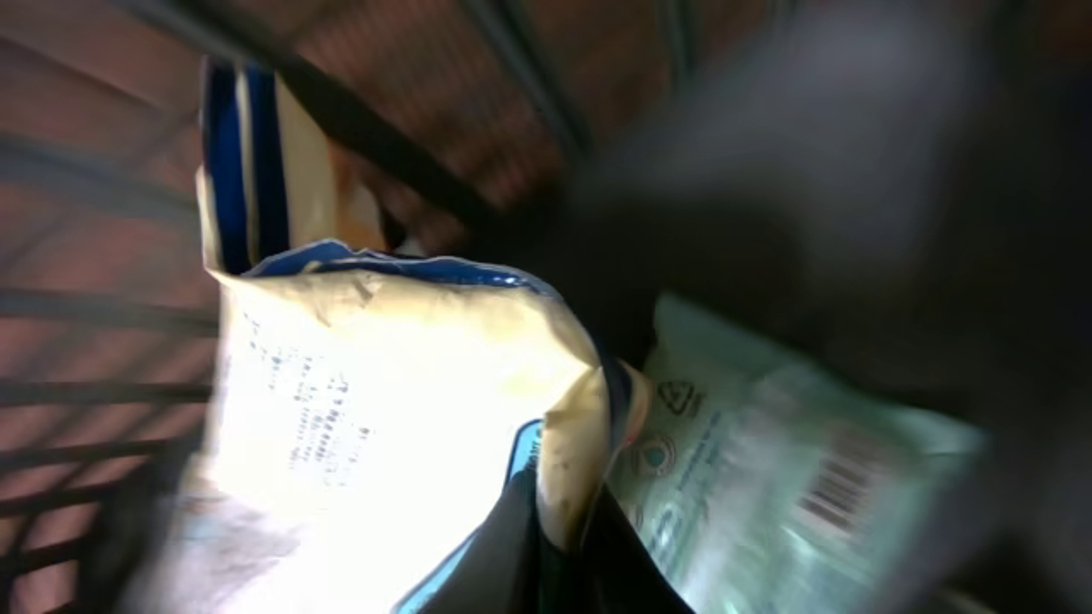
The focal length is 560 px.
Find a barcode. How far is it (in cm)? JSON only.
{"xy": [836, 500], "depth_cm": 14.4}
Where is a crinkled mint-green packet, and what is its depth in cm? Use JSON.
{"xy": [734, 502], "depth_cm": 14.9}
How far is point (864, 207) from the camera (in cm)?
15.1
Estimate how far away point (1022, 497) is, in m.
0.14
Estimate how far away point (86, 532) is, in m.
0.20
